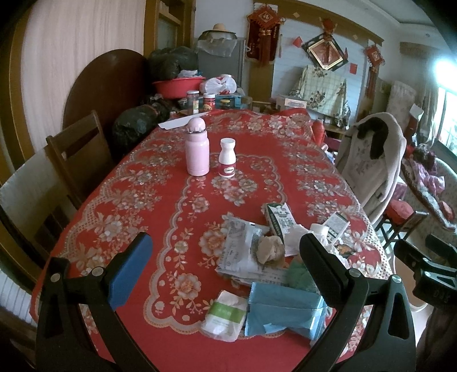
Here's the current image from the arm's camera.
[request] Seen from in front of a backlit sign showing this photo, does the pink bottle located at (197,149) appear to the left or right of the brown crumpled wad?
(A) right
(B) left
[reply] (B)
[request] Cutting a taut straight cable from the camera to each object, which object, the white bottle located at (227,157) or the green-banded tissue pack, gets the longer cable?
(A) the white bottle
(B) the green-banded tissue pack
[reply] (A)
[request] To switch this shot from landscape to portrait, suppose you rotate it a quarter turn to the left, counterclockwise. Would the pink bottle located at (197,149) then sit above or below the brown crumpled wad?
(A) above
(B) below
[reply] (B)
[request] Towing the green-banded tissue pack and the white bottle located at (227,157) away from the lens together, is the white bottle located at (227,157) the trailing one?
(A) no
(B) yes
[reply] (A)
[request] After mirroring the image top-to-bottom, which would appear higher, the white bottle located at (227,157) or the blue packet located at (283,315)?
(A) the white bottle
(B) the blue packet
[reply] (B)
